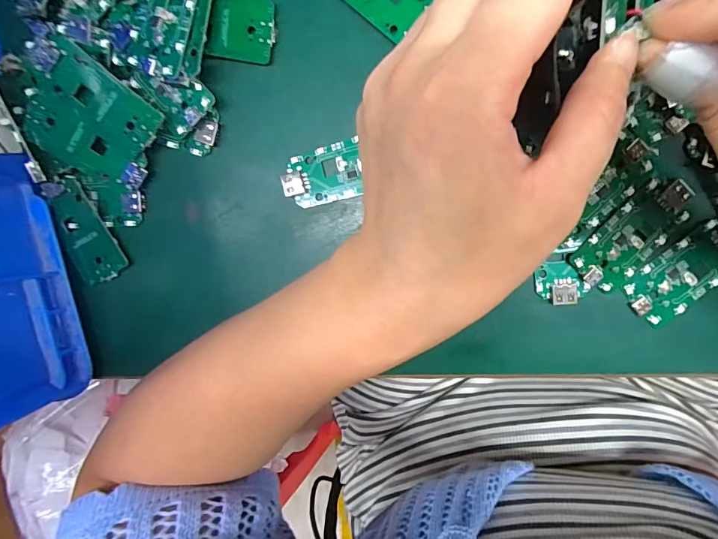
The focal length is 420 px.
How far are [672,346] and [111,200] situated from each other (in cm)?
32.6

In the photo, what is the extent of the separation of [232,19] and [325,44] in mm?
51

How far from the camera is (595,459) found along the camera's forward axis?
268 millimetres

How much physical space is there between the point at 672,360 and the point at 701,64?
0.522 feet

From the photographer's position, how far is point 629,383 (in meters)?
0.31

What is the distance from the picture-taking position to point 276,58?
0.24 meters

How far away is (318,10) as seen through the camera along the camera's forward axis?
0.23m

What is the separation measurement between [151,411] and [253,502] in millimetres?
64

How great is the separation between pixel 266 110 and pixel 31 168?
0.14 meters

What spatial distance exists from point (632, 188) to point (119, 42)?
10.96 inches

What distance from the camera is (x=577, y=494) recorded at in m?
0.22

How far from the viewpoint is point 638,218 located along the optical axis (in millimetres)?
199

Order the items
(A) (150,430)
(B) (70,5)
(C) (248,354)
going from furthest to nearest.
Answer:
(B) (70,5) > (A) (150,430) > (C) (248,354)

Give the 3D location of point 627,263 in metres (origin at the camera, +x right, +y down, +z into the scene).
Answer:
(0.141, -0.003, 0.207)

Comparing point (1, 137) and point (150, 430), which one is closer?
point (150, 430)

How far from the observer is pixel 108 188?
261 mm

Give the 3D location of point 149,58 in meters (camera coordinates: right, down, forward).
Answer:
(-0.107, -0.109, 0.232)

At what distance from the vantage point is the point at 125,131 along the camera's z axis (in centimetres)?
24.2

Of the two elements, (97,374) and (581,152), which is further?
(97,374)

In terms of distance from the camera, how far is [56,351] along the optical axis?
0.856 feet

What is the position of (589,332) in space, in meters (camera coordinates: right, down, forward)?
(0.126, 0.034, 0.218)

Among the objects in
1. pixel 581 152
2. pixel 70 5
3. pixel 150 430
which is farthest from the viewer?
pixel 70 5

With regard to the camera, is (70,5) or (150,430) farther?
(70,5)
